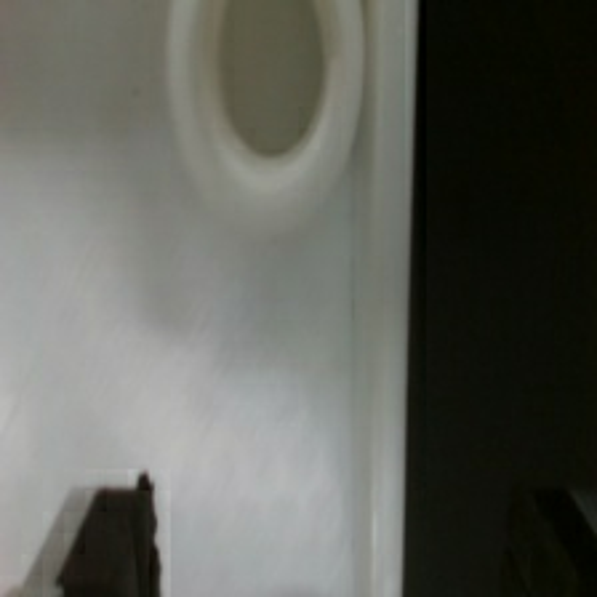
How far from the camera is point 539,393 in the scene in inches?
3.99

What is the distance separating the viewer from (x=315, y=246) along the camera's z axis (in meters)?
0.104

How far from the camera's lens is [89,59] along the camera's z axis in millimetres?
96

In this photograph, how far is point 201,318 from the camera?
10.6 cm

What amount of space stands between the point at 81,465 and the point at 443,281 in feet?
0.322

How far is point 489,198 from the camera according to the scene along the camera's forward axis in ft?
0.348

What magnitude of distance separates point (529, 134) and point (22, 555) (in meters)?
0.146

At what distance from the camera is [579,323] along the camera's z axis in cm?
11.2

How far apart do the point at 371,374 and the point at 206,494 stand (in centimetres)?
4.8

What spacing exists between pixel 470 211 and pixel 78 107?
0.312 ft

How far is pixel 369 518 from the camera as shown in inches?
4.61

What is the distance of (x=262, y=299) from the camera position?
0.106 metres

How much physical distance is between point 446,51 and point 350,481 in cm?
6.6

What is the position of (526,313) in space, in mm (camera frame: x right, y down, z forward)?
(56, 3, 106)

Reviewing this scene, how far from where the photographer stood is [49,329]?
104 mm

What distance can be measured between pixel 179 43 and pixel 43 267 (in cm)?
4.6

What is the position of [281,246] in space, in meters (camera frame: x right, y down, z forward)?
(-0.005, -0.007, 0.104)

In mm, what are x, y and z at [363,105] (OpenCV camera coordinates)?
(14, -25, 99)
